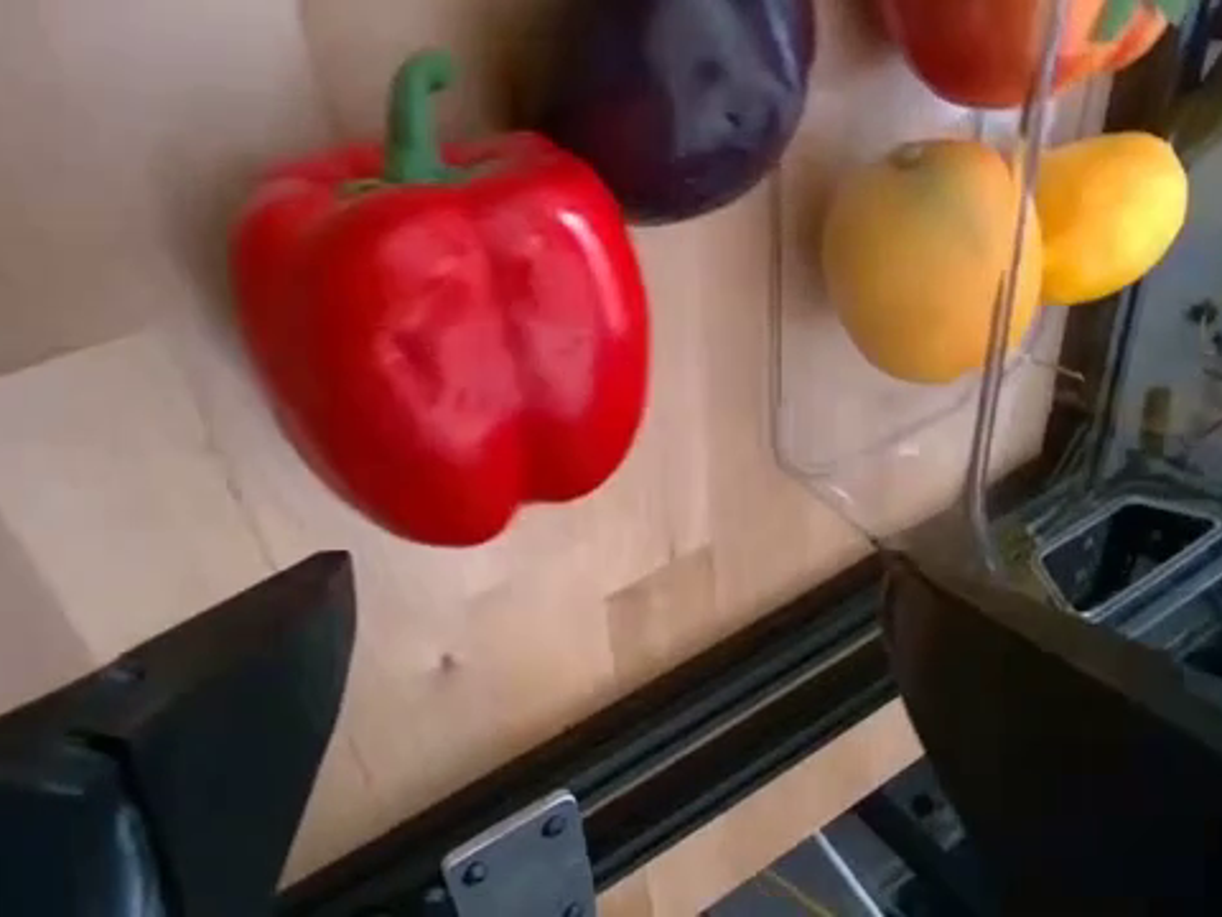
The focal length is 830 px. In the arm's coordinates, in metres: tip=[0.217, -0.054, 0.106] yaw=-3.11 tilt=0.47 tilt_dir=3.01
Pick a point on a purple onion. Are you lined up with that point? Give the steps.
Purple onion: at (681, 92)
Spot straight below the gripper: (484, 459)
Error right in the image: about 0.055 m
Error up in the image: about 0.060 m
Image right, in the arm's axes = (cos(yaw), sin(yaw)) = (cos(-3.11), sin(-3.11)) = (-1.000, -0.032)
Image up, in the arm's axes = (-sin(yaw), cos(yaw)) = (0.032, -1.000)
Move = error right * image right + error up * image up = 0.055 * (-1.000, -0.032) + 0.060 * (0.032, -1.000) = (-0.053, -0.062) m
Target = tip + move = (0.217, -0.054) + (-0.053, -0.062) = (0.164, -0.116) m
Distance to move = sqrt((-0.053)^2 + (-0.062)^2) = 0.082 m
Lined up (within 0.02 m)? 0.082 >= 0.02, so no
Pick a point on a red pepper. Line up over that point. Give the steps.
Red pepper: at (444, 322)
Spot straight below the gripper: (484, 459)
Error right in the image: about -0.006 m
Error up in the image: about 0.026 m
Image right, in the arm's axes = (cos(yaw), sin(yaw)) = (cos(-3.11), sin(-3.11)) = (-1.000, -0.032)
Image up, in the arm's axes = (-sin(yaw), cos(yaw)) = (0.032, -1.000)
Move = error right * image right + error up * image up = -0.006 * (-1.000, -0.032) + 0.026 * (0.032, -1.000) = (0.007, -0.026) m
Target = tip + move = (0.217, -0.054) + (0.007, -0.026) = (0.224, -0.080) m
Distance to move = sqrt(0.007^2 + (-0.026)^2) = 0.027 m
Lined up before the move (within 0.02 m)? 0.027 >= 0.02, so no
